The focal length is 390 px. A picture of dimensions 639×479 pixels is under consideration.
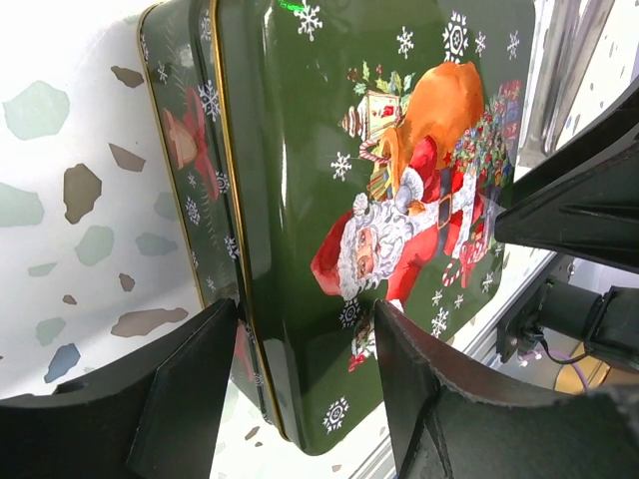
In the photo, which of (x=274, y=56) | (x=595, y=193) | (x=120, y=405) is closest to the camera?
(x=120, y=405)

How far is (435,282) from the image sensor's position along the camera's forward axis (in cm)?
18.7

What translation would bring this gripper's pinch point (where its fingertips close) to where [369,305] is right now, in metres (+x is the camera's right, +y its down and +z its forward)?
(0.026, 0.001, 0.006)

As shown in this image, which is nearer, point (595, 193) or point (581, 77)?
point (595, 193)

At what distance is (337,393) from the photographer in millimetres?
152

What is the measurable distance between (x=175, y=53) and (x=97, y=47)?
3.2 centimetres

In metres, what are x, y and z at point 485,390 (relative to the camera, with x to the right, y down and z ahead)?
(0.027, 0.025, 0.066)

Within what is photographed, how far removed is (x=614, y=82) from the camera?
19.24 inches

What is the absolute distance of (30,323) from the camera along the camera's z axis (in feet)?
0.434

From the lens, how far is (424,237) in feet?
0.558

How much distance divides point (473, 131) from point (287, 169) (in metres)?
0.109

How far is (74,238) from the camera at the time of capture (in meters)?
0.134

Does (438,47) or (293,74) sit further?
(438,47)

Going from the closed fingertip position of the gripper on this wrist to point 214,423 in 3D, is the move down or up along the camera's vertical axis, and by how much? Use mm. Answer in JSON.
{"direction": "down", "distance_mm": 30}

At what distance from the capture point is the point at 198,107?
112mm

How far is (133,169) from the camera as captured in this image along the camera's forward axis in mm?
140

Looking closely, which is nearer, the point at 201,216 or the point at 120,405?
the point at 120,405

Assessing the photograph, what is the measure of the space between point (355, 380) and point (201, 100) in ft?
0.389

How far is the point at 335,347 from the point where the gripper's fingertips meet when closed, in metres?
0.019

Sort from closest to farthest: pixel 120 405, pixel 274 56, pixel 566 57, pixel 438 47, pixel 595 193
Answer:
1. pixel 120 405
2. pixel 274 56
3. pixel 438 47
4. pixel 595 193
5. pixel 566 57

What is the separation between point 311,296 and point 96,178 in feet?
0.276

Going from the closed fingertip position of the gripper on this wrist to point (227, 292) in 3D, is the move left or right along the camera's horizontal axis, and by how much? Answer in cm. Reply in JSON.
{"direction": "left", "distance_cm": 2.8}

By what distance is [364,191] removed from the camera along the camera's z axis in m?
0.136

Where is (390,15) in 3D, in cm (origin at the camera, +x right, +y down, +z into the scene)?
(2.0, -7.1, 12.1)

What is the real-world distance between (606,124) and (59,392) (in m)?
0.241

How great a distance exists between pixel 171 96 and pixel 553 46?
0.353 m

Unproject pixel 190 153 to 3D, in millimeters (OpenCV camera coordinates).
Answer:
(-44, -29, 127)
